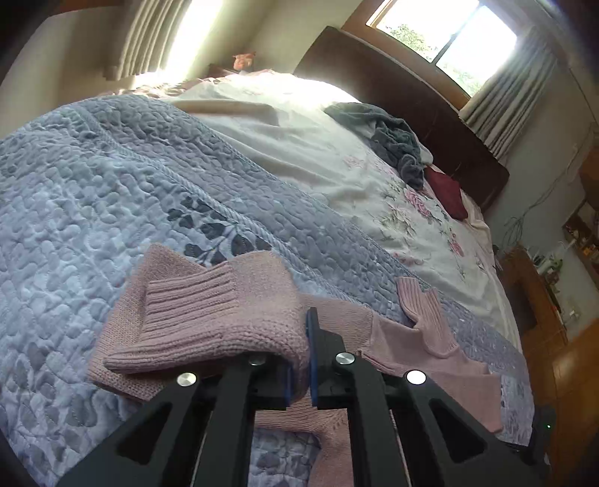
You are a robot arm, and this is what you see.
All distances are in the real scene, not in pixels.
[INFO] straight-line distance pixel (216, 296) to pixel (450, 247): 84 centimeters
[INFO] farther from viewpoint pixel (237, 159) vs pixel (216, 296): pixel (237, 159)
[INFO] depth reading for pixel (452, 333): 39 centimeters
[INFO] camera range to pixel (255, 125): 49 centimeters
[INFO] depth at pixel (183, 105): 37 centimeters
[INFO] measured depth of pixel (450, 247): 71 centimeters
